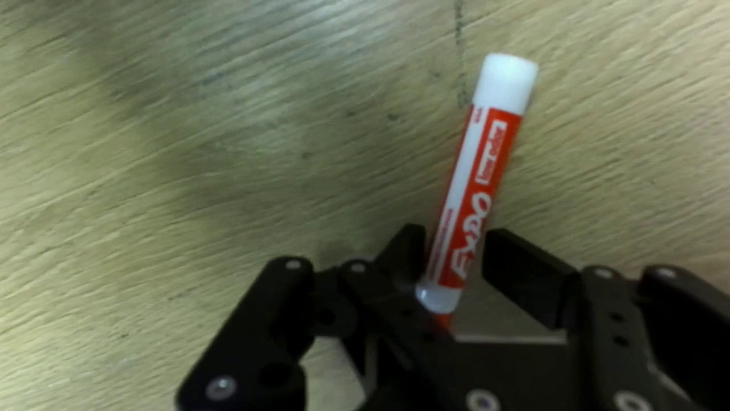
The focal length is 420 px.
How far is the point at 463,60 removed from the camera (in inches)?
5.90

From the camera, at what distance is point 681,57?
0.486ft

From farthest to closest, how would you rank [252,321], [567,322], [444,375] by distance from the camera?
1. [567,322]
2. [252,321]
3. [444,375]

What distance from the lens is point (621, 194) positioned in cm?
15.9

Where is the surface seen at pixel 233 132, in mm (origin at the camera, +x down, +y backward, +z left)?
(-28, -155, 50)

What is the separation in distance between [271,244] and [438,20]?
0.339 ft

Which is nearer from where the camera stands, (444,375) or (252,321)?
(444,375)

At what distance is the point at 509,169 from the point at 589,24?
0.06m

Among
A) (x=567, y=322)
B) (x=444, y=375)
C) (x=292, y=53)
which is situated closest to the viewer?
(x=444, y=375)

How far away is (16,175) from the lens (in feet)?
0.52

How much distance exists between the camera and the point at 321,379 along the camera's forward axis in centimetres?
17.8

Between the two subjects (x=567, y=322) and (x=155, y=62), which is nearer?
(x=567, y=322)

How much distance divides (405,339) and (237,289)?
0.10m

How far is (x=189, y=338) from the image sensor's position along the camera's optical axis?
17.3cm

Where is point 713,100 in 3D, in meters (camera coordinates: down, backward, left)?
(-0.038, -0.151, -0.125)

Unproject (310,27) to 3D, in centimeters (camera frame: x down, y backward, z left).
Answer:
(-6.3, -14.6, 2.0)

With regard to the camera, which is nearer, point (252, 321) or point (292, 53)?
point (252, 321)

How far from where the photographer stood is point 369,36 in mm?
147

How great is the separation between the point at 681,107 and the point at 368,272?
5.13 inches

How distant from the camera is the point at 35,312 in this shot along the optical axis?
171 mm

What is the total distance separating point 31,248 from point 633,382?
203 millimetres

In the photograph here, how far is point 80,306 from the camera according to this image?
170 mm

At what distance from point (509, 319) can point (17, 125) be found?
203 mm
